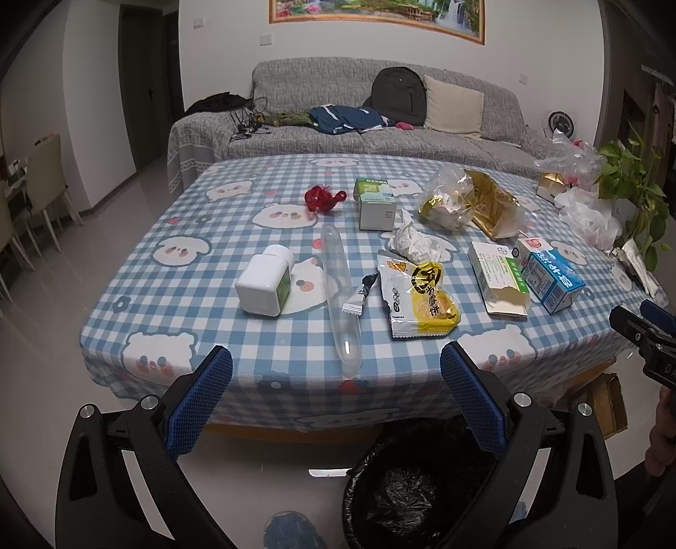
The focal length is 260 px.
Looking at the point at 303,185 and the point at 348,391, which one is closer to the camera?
the point at 348,391

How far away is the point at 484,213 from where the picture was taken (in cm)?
39.0

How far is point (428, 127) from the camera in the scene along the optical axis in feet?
4.279

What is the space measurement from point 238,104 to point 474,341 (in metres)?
1.536

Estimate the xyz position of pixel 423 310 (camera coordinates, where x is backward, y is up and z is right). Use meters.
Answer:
(-0.246, -0.033, 0.086)

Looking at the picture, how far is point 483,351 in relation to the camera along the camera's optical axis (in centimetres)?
21.5

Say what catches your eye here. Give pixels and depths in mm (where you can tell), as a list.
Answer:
- clear plastic tube (340, 296)
- white pill bottle (264, 285): 222 mm
- red wrapper (323, 199): 379 mm
- yellow snack wrapper (421, 300): 256 mm
- small green box (374, 203): 329 mm
- blue checked tablecloth (178, 296): 263 mm

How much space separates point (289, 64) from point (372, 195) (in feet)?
5.145

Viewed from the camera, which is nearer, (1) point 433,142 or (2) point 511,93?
(1) point 433,142

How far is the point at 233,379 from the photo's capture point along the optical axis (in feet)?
0.657

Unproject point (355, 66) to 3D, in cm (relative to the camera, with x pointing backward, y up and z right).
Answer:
(-124.2, 133.5, 12.2)

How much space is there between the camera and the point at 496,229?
34.5 centimetres

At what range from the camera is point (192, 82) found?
130.9cm

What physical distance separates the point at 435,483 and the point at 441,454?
0.469 ft

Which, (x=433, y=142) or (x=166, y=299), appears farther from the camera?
(x=433, y=142)

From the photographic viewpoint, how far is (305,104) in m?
1.316

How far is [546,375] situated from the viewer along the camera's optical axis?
0.262 meters

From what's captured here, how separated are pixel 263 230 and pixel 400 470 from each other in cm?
57.2
